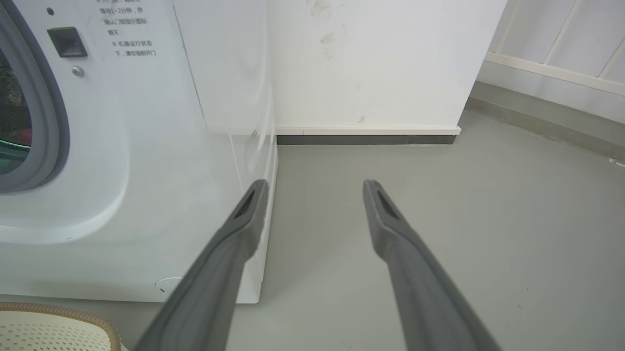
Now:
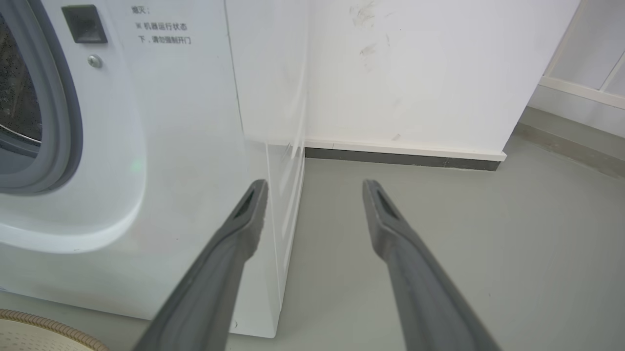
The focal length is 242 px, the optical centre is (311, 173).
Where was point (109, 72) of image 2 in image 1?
[90, 80]
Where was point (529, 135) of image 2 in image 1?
[482, 109]
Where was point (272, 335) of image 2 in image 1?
[255, 301]
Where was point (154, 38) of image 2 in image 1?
[127, 52]
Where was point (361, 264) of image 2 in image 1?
[333, 235]
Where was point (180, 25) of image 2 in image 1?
[147, 42]
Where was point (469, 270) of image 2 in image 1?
[427, 231]
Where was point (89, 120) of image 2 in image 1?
[74, 121]
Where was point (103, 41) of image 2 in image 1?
[84, 54]
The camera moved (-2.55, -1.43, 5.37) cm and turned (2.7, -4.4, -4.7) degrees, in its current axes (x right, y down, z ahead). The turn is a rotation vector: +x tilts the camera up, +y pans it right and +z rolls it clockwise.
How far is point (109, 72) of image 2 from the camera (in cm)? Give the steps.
Same point in image 1: (90, 80)
Lens distortion: too large to triangulate
Estimated depth ≈ 16.6 cm
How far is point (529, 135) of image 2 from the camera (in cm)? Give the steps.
Same point in image 1: (482, 109)
Lens distortion: too large to triangulate
Estimated depth ≈ 106.5 cm
